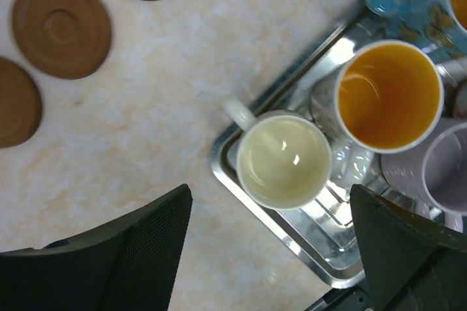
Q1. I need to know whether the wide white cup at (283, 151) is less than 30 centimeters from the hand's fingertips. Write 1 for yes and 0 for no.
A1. 1

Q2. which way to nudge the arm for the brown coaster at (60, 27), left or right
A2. The brown coaster at (60, 27)? left.

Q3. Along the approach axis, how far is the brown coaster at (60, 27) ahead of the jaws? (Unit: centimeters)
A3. 23.5 centimeters or so.

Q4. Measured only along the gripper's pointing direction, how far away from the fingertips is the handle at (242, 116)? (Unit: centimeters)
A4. Approximately 11.6 centimeters.

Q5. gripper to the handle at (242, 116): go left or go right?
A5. For the handle at (242, 116), it's left.

